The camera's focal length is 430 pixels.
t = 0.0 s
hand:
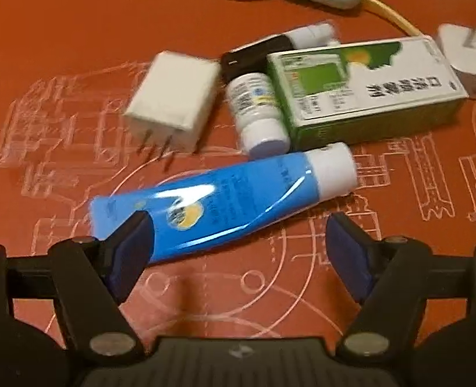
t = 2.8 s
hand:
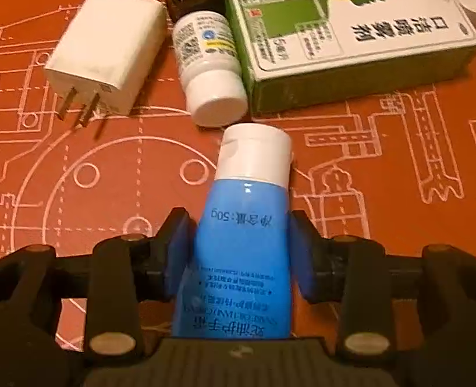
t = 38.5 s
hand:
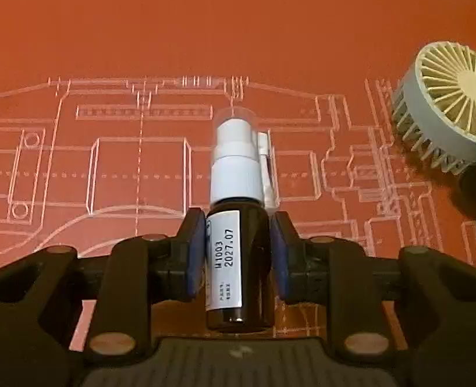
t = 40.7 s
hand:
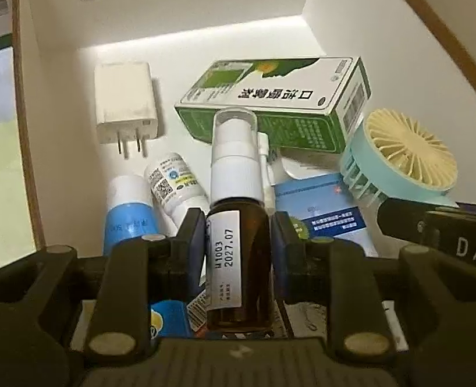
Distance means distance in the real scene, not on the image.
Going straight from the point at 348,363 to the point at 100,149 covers 256 millimetres.
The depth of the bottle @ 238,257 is 138 millimetres.
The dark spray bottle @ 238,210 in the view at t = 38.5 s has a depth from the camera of 149 millimetres.
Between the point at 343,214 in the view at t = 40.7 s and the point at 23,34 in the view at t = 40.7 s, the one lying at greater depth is the point at 343,214 in the view at t = 40.7 s.
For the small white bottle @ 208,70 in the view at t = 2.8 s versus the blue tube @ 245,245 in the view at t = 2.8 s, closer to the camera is the blue tube.
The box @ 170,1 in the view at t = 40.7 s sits 312 millimetres from the camera.
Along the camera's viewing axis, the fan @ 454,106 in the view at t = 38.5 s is 177 millimetres out.
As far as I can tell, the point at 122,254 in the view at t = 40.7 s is 96 millimetres from the camera.
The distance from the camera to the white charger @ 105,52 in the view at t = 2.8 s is 175 millimetres.
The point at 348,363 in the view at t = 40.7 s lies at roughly 63 millimetres from the camera.
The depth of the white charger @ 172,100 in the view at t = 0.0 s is 237 millimetres.
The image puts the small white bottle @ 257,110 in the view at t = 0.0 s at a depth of 233 millimetres.
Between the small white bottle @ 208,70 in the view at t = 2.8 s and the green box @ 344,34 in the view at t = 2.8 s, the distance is 60 millimetres.
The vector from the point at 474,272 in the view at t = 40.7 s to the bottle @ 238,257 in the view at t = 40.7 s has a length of 75 millimetres.
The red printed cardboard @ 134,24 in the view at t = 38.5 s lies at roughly 236 millimetres from the camera.
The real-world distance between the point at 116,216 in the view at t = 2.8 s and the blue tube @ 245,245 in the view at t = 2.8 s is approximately 66 millimetres.
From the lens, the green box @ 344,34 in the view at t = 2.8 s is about 173 millimetres away.
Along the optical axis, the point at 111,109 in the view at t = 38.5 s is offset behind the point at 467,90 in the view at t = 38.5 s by 32 millimetres.
